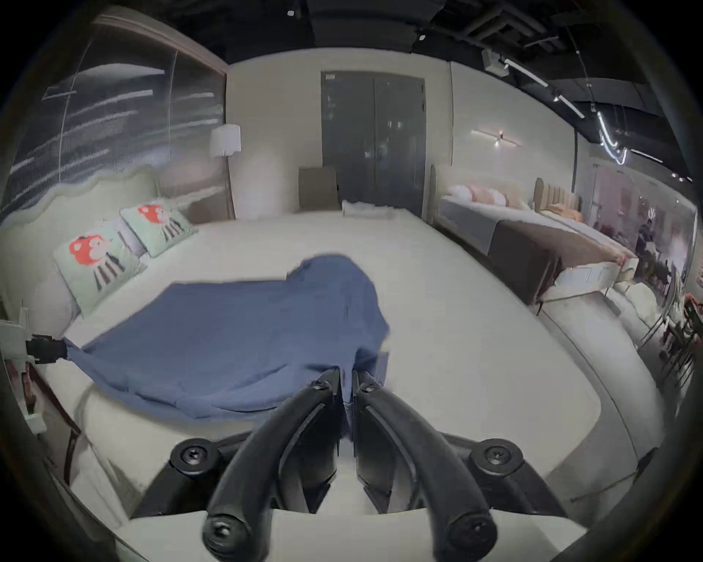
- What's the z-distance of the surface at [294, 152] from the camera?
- 236.8 cm
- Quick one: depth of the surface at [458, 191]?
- 231.7 cm
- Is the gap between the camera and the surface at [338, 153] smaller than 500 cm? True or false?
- true
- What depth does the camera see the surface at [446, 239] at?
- 85.0 cm
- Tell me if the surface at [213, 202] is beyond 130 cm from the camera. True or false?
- true
